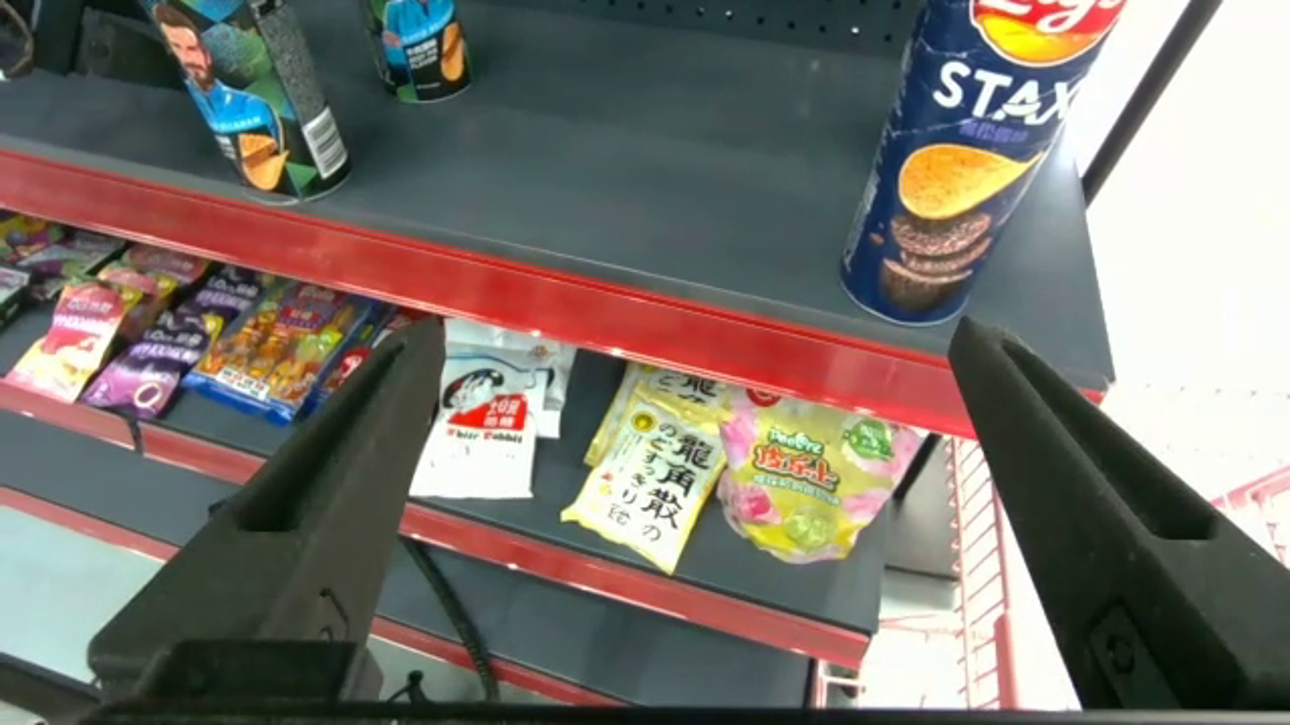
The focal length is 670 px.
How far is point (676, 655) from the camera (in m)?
1.01
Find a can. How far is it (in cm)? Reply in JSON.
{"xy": [1000, 53], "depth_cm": 22.6}
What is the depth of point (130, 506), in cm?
110.4
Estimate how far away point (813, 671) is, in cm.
98.9
